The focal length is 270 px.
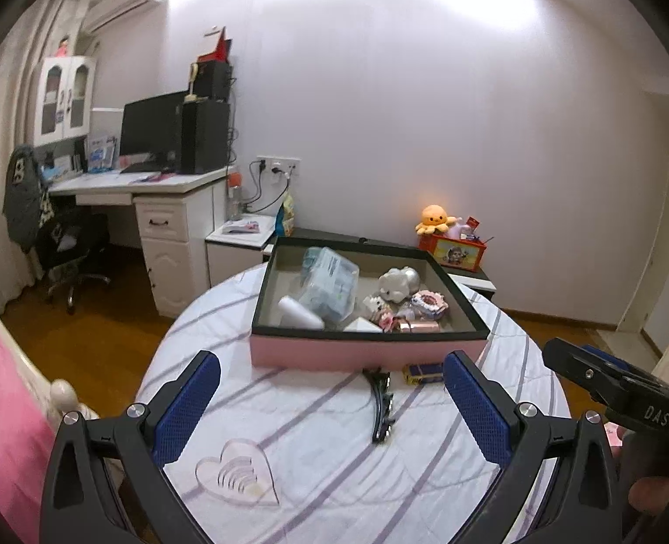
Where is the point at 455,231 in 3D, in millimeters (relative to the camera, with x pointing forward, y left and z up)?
(1274, -619, 210)

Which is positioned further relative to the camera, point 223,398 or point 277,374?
point 277,374

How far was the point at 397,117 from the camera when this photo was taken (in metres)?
1.21

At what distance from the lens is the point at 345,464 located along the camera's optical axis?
0.18 metres

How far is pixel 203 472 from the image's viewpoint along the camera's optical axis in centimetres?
15.2

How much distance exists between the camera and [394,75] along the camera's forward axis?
109.7cm

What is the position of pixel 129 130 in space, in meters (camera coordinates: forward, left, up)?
(1.116, 1.247, 0.870)

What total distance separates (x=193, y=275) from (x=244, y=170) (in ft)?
2.17

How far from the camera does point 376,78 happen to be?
3.663 ft

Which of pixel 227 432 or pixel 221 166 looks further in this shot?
pixel 221 166

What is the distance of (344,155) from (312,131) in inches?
8.39

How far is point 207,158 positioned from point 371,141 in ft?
2.73

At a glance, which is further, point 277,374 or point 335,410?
point 277,374

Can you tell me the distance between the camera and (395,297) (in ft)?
1.29

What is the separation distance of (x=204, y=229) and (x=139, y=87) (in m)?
1.25

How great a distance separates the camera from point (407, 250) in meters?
0.48

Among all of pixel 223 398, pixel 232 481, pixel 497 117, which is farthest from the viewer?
pixel 497 117

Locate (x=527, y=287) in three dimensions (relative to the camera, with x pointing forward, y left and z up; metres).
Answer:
(1.578, -1.391, -0.108)

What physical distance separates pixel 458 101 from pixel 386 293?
1.32m

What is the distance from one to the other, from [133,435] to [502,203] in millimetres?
1737

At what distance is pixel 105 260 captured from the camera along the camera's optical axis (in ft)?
4.75

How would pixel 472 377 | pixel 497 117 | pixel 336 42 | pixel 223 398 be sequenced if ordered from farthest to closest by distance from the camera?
1. pixel 497 117
2. pixel 336 42
3. pixel 223 398
4. pixel 472 377

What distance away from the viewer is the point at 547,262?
147.8 centimetres
